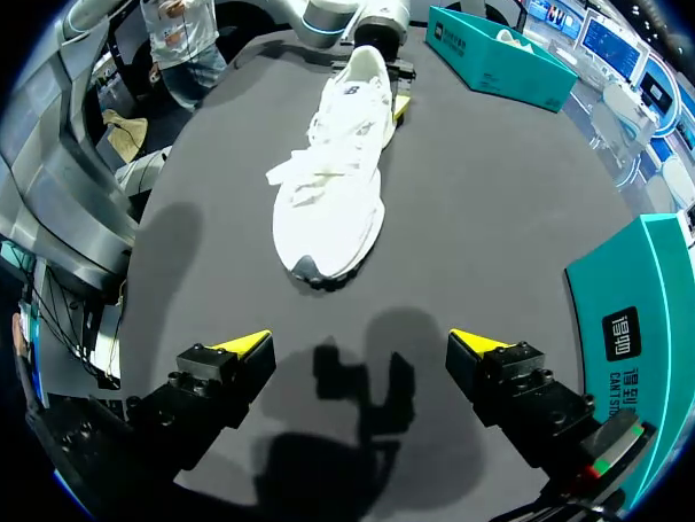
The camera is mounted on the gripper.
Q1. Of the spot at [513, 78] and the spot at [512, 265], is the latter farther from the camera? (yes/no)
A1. No.

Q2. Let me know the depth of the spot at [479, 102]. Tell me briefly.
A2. I'd estimate 36 centimeters.

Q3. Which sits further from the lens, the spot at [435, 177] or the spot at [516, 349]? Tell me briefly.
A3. The spot at [435, 177], I'd say.

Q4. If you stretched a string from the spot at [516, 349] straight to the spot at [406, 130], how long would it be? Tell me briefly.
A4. It's about 34 centimeters.

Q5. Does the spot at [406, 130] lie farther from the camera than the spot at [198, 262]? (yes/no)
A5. Yes.

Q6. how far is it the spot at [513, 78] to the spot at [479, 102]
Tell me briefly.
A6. That's roughly 13 centimeters.

